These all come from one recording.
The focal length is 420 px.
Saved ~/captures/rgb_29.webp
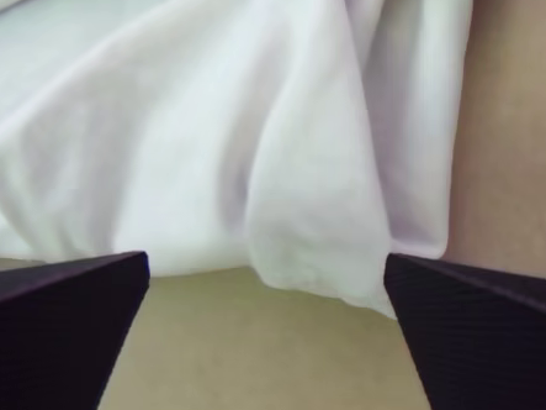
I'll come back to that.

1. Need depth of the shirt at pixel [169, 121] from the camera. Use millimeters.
150
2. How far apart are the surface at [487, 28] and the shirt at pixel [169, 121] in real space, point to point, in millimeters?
132
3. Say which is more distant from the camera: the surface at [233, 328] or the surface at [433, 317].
surface at [233, 328]
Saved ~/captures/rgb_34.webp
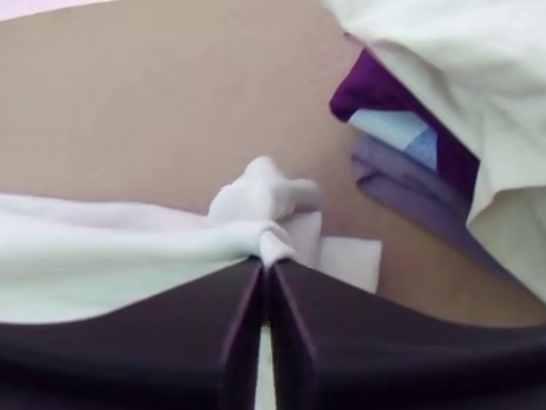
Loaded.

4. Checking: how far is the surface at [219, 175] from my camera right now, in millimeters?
251
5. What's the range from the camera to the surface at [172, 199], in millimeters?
251
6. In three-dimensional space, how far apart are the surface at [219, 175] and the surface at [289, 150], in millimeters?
45
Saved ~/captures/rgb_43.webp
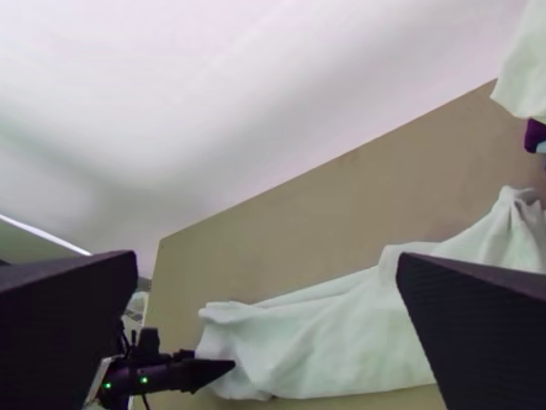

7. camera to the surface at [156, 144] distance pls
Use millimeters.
740
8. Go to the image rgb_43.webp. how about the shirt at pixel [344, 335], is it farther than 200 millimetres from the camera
yes
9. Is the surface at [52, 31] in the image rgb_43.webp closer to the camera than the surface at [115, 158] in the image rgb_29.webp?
no
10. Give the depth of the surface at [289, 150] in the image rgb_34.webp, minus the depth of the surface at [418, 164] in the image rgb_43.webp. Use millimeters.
-276
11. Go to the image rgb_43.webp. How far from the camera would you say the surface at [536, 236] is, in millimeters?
325
